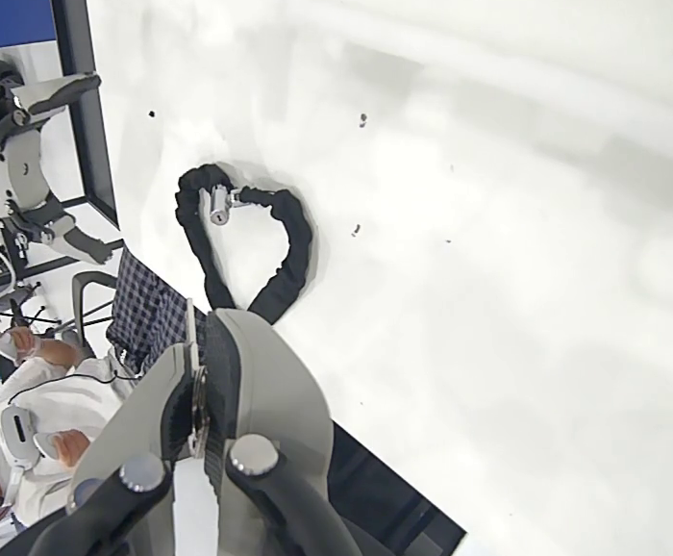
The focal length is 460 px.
### If I drew a straight line from pixel (652, 99) to the lock @ (240, 234), how long would it be?
36.5 cm

### Please tell me the depth of pixel (169, 329) as seen from the camera.
82.7 cm

### Give the 3D distance separating the small metal key @ (198, 395) and pixel (169, 329).
77.5 cm

